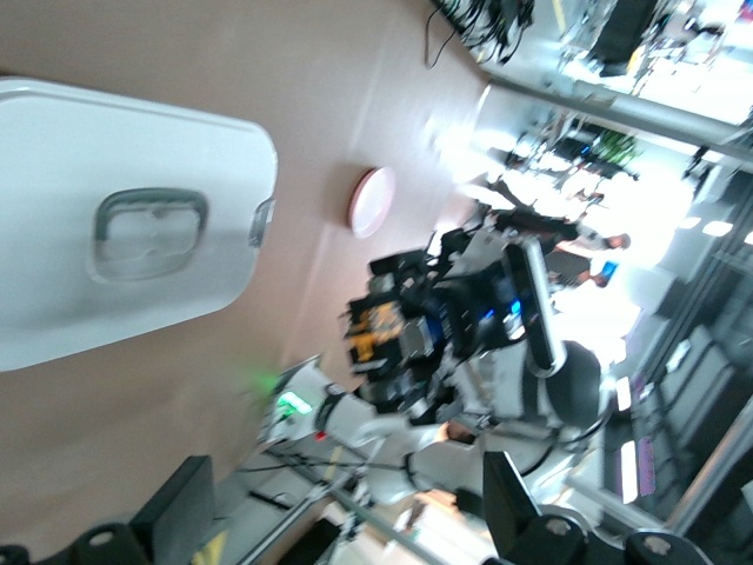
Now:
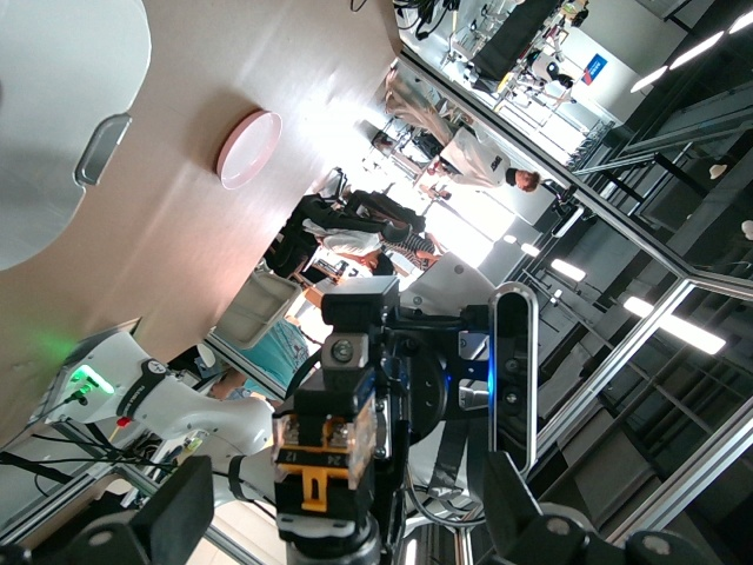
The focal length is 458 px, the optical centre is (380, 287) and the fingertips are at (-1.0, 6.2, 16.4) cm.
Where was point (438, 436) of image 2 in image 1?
[515, 375]
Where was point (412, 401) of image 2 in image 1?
[451, 327]
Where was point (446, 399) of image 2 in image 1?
[485, 328]
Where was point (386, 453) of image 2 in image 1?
[427, 354]
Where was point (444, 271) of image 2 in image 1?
[478, 243]
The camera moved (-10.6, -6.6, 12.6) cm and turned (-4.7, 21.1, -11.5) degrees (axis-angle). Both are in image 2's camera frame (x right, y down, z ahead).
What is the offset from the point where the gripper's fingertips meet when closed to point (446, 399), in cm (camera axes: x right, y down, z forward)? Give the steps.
Match in image 1: (485, 328)
Lens distortion: small
With the camera's turn undone = (485, 328) rotated by (4.7, -21.1, 11.5) degrees = (309, 293)
Shift in x = 309 - 446 = -137 px
Pixels from centre = 309 - 380 = -71 px
Depth = (focal length · move right - pixels from centre · move ahead) / shift = (458 · (-10.6) - (-71) · 12.6) / (-137) = (-4854.8 - (-894.6)) / (-137) = -3960.2 / (-137) = 28.9 cm
Right of the camera = (x - centre x) · depth / focal length = (446 - 380) · 28.9 / 458 = 4.2 cm
Down from the camera = (y - centre y) · depth / focal length = (399 - 287) · 28.9 / 458 = 7.1 cm
Offset = (right, down, depth) - fingertips = (4.2, 7.1, 28.9) - (-1.0, 6.2, 16.4) = (5.2, 0.9, 12.5) cm
Would closing now pinch that exact spot? no
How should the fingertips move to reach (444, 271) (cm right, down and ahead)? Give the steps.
Match in image 1: (478, 243)
Lens distortion: small
With the camera's turn undone = (478, 243) rotated by (4.7, -21.1, 11.5) degrees = (319, 209)
Shift in x = 319 - 444 = -125 px
Pixels from centre = 319 - 380 = -61 px
Depth = (focal length · move right - pixels from centre · move ahead) / shift = (458 · (-10.6) - (-61) · 12.6) / (-125) = (-4854.8 - (-768.6)) / (-125) = -4086.2 / (-125) = 32.7 cm
Right of the camera = (x - centre x) · depth / focal length = (444 - 380) · 32.7 / 458 = 4.6 cm
Down from the camera = (y - centre y) · depth / focal length = (271 - 287) · 32.7 / 458 = -1.1 cm
Offset = (right, down, depth) - fingertips = (4.6, -1.1, 32.7) - (-1.0, 6.2, 16.4) = (5.6, -7.3, 16.3) cm
Would closing now pinch that exact spot? no
